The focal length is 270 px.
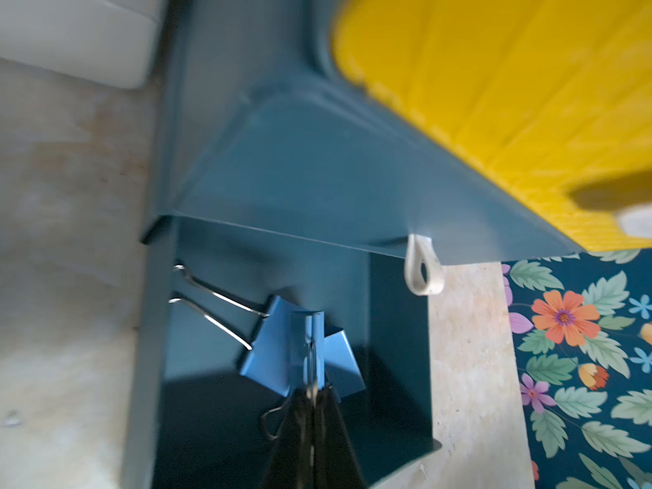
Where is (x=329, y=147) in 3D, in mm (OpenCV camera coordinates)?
(0, -17, 50)

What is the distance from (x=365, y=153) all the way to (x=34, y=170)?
0.17m

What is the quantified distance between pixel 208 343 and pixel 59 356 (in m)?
0.07

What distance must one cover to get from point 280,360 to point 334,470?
0.13 m

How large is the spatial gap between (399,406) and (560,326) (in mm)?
454

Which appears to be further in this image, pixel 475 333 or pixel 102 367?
pixel 475 333

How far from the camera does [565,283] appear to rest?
495 mm

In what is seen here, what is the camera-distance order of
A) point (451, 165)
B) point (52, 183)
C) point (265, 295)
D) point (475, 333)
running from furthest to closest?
1. point (475, 333)
2. point (265, 295)
3. point (52, 183)
4. point (451, 165)

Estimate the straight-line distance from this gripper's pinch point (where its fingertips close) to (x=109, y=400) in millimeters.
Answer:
114

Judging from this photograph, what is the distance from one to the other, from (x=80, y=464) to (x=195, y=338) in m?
0.07

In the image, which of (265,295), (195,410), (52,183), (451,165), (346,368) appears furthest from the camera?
(346,368)

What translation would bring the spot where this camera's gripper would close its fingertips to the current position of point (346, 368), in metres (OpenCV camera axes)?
(0.019, 0.040, 0.118)

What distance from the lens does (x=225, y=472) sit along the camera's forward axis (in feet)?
0.51

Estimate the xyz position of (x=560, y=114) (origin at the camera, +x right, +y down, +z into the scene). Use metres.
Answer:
(0.037, -0.019, 0.045)

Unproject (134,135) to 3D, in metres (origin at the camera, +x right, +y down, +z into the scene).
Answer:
(-0.111, -0.059, 0.154)

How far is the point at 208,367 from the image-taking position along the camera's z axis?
16.3 cm

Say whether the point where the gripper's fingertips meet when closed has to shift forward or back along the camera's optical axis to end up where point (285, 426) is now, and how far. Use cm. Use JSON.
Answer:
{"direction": "back", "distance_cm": 1.9}

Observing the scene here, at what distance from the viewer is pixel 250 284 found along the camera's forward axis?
18.6 centimetres

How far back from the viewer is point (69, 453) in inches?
4.74

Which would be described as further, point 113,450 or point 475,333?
point 475,333

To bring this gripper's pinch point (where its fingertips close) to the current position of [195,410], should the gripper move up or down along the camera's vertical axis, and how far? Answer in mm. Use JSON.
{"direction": "down", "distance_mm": 39}

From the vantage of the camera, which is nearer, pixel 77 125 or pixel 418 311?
pixel 77 125

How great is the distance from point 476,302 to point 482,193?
16.45 inches

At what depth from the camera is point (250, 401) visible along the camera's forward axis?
0.18 m

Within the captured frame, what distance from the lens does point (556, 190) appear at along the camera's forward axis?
66 millimetres

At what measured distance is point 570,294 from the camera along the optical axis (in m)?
0.49

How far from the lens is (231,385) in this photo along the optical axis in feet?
0.56
